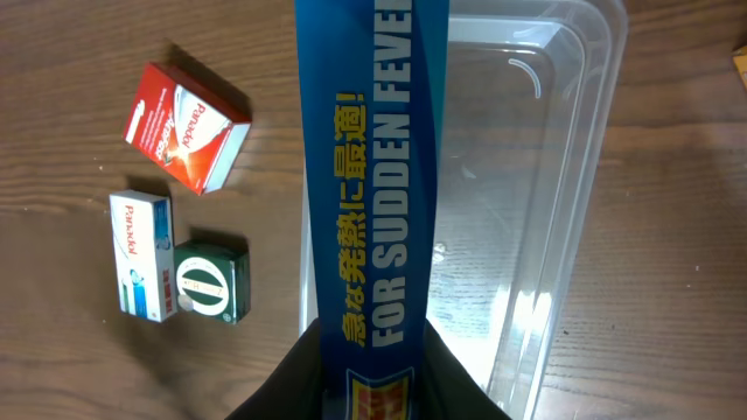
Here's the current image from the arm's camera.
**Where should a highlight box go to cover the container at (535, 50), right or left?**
Right

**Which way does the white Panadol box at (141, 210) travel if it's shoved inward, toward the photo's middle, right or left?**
Right

